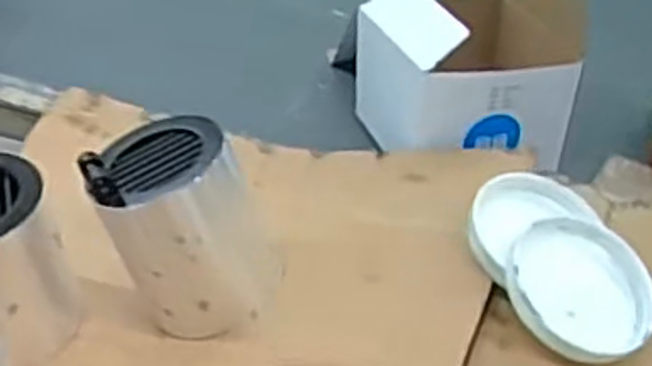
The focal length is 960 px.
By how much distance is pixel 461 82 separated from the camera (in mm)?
690

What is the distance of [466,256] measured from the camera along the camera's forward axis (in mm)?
583

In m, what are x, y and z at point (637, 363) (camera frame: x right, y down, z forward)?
(0.177, 0.103, 0.539)

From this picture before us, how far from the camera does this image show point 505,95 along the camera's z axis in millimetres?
702

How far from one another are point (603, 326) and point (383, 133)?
0.278 metres

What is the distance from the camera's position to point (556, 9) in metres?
0.755

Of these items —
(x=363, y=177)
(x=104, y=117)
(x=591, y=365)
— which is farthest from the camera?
(x=104, y=117)

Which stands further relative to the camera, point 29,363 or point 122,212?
point 29,363

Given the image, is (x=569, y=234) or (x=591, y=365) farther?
(x=569, y=234)

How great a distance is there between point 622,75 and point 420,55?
28.06 inches

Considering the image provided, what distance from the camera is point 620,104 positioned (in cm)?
132.5

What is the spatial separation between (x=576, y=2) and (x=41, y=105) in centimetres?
44.6

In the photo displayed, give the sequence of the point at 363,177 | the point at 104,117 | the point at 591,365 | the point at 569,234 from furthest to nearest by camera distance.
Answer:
the point at 104,117 > the point at 363,177 > the point at 569,234 > the point at 591,365

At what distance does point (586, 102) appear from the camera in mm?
1358

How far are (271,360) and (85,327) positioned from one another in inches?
5.86

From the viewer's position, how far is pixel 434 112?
0.700 metres

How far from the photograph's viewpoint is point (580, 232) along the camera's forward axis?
59.0cm

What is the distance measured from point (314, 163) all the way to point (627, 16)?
0.741 meters

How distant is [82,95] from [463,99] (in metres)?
0.320

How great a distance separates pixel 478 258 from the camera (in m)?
0.578

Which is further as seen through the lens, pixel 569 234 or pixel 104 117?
pixel 104 117

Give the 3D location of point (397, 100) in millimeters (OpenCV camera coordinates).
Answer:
(54, -63, 730)

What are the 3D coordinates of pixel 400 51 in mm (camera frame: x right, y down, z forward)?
(56, -99, 715)
